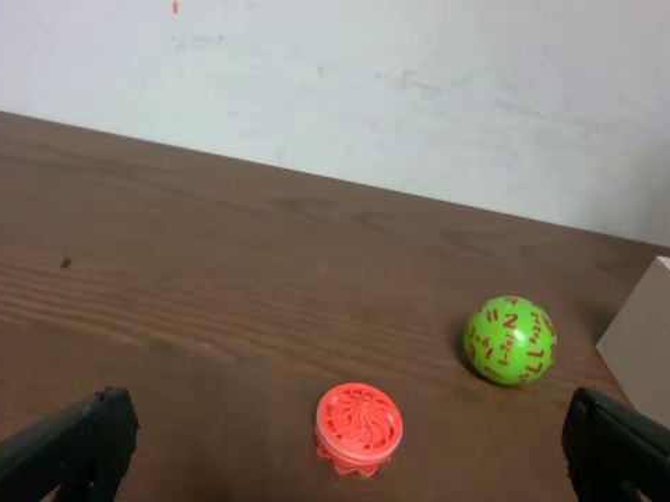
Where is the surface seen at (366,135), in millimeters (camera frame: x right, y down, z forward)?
(40, -144, 566)

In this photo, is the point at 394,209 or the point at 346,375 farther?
the point at 394,209

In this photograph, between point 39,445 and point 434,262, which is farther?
point 434,262

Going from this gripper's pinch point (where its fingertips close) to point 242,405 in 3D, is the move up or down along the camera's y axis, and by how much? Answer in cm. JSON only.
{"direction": "down", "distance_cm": 6.3}

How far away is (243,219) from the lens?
476 millimetres

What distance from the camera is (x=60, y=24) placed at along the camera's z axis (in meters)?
0.506

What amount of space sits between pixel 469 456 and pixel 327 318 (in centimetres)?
14.7

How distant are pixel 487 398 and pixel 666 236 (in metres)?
0.492

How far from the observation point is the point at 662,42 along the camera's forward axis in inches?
19.62

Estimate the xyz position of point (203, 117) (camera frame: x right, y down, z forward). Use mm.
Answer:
(-161, -164, 559)

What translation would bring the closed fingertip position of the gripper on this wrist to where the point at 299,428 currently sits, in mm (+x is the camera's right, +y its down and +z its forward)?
(-23, 76, 185)

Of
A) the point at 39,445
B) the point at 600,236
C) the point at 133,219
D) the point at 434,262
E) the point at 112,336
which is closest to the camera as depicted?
the point at 39,445

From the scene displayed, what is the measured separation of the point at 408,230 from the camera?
53.0 centimetres

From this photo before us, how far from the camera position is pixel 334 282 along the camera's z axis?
1.362 ft

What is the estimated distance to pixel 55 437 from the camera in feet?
0.243

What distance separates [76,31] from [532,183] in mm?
581

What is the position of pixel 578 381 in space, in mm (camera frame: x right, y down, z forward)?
(201, 108, 368)

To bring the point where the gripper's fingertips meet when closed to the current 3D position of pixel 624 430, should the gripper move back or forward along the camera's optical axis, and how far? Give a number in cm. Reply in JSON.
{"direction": "back", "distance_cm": 1.9}

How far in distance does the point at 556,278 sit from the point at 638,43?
0.918 ft

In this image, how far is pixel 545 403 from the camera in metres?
0.339

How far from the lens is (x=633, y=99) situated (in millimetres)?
533

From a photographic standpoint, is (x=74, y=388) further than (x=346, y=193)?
No

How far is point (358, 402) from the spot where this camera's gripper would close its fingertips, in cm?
19.0

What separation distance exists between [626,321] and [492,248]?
0.596 feet

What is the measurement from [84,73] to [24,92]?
84 millimetres

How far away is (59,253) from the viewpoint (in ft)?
1.225

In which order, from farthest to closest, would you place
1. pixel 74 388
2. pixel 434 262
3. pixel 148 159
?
pixel 148 159
pixel 434 262
pixel 74 388
